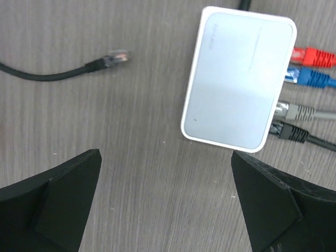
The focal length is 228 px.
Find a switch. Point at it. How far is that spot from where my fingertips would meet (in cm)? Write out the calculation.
Where the fingertips would meet: pixel (164, 154), depth ≈ 14.9 cm
Switch: pixel (238, 78), depth ≈ 17.4 cm
Forward = object depth - fingertip depth = 17.4 - 14.9 = 2.5 cm
Right of the fingertips ≈ 5.6 cm
Down from the fingertips ≈ -5.5 cm
Straight-line distance = √(forward² + right² + down²) = √(2.5² + 5.6² + (-5.5)²) = 8.2 cm
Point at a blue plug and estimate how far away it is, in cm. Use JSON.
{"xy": [310, 77], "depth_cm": 17.2}
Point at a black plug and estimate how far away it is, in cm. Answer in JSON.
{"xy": [291, 131], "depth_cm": 18.4}
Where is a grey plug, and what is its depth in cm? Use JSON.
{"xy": [295, 111], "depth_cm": 18.1}
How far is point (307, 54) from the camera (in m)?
0.169
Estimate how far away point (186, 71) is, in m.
0.201
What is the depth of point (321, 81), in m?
0.171
